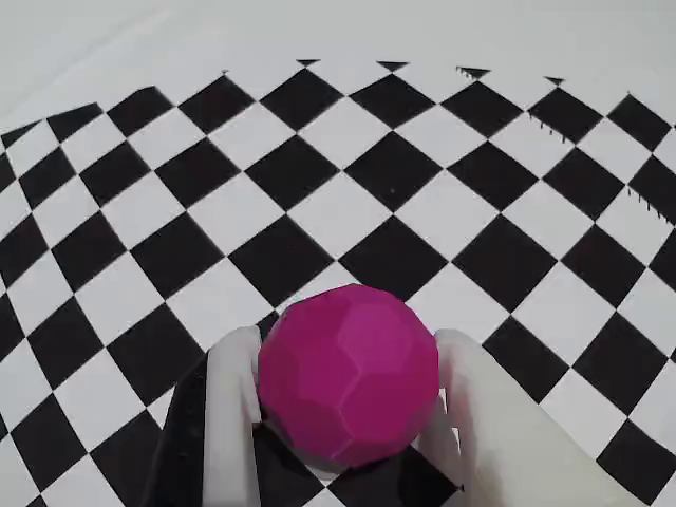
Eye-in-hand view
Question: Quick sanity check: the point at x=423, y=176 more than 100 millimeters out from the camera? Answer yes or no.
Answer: Yes

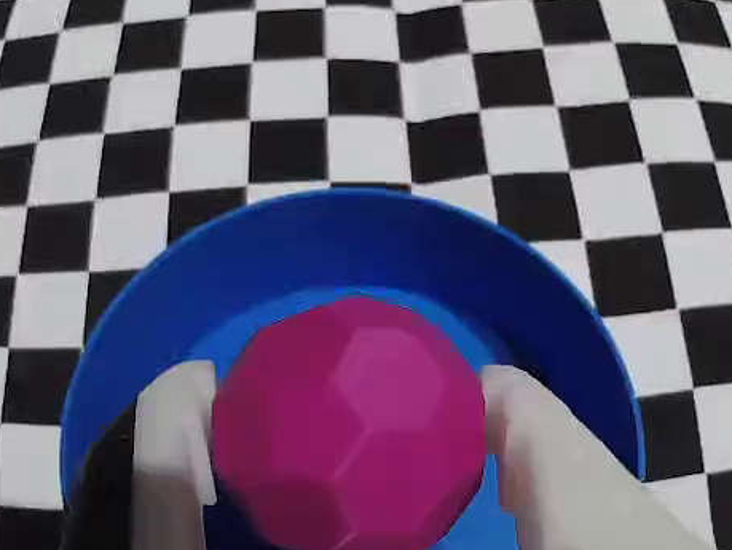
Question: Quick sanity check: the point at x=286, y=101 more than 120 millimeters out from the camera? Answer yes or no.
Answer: Yes

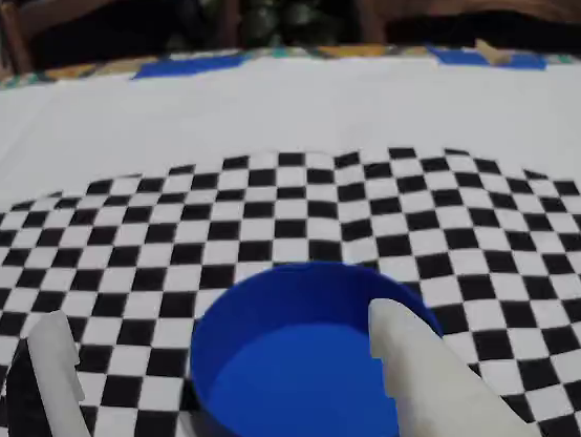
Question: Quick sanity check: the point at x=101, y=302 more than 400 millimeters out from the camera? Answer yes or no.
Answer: No

